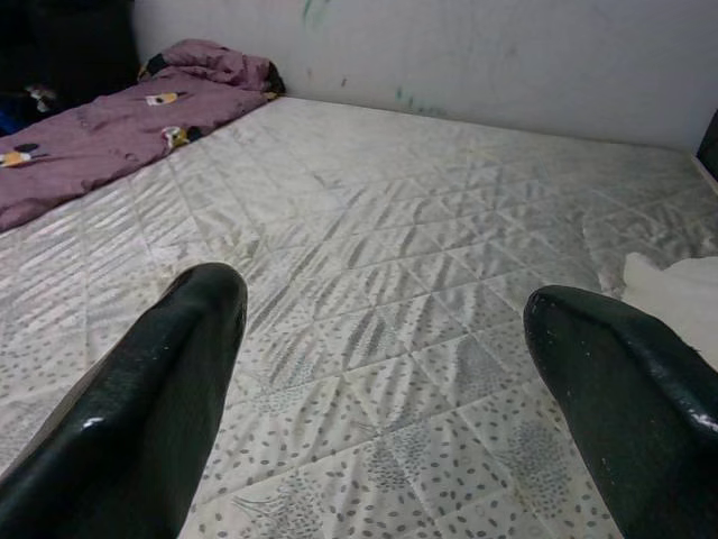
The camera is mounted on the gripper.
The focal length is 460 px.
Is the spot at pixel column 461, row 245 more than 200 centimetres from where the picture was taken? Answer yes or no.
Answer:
no
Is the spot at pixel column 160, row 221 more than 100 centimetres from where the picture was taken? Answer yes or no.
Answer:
no
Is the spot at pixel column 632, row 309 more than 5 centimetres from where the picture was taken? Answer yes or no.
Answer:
yes
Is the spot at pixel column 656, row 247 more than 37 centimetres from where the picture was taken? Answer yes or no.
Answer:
yes
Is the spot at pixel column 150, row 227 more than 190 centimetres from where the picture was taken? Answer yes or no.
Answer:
no
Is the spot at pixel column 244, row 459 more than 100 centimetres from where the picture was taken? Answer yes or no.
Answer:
no
